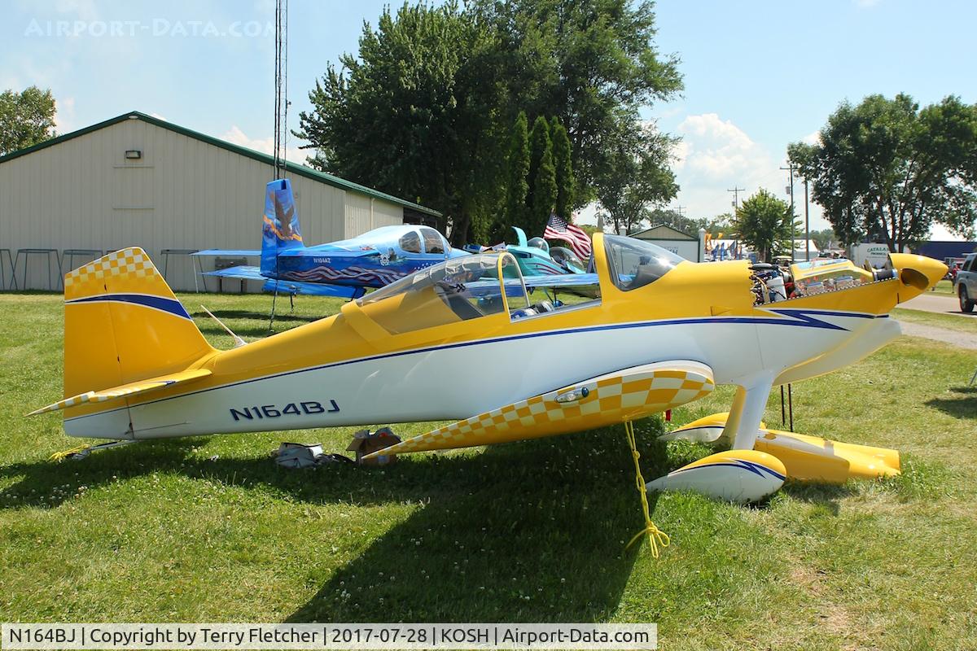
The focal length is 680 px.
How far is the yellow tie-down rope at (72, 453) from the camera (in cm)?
571.5
